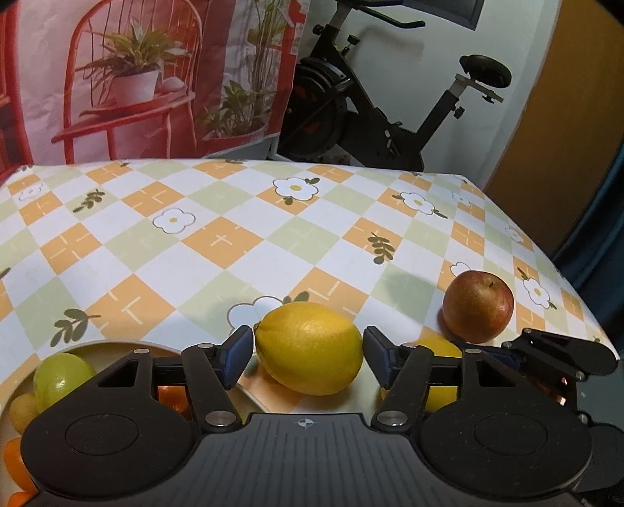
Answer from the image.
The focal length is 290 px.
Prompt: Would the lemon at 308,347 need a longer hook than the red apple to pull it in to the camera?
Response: no

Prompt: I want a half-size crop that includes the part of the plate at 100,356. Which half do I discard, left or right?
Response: right

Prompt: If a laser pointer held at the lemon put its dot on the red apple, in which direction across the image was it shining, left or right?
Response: right

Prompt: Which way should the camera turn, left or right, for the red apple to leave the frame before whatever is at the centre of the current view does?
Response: left

